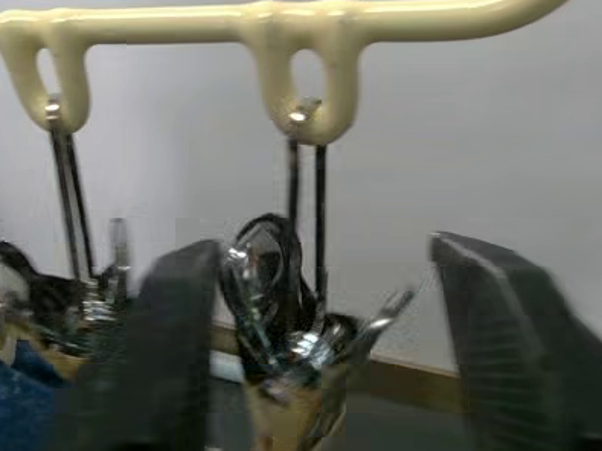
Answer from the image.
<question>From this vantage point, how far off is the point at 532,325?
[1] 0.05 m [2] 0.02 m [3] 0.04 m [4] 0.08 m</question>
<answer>4</answer>
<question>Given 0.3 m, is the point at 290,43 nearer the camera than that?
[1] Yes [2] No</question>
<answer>1</answer>
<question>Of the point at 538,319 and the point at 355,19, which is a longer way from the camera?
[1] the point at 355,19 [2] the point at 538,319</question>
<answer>1</answer>
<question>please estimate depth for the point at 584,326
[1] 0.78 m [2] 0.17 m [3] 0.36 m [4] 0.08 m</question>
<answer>4</answer>
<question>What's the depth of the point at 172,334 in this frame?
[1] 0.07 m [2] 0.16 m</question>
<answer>1</answer>
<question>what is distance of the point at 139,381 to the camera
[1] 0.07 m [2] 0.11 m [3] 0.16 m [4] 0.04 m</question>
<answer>1</answer>
